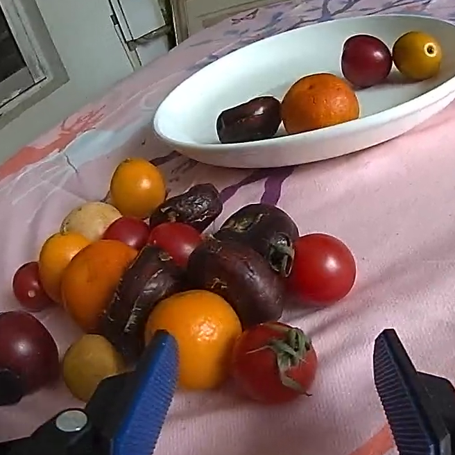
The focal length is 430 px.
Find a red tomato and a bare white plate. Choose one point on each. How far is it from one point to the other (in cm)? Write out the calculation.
Red tomato: pixel (272, 357), depth ≈ 12.7 cm
Bare white plate: pixel (261, 69), depth ≈ 40.2 cm
Difference in the image plane ≈ 19.9 cm
Depth difference = 40.2 - 12.7 = 27.5 cm
Straight-line distance = sqrt(difference in the image plane^2 + depth difference^2) = sqrt(19.9^2 + 27.5^2) = 33.9 cm
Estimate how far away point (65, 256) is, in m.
0.200
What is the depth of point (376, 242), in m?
0.193
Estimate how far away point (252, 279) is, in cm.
15.2
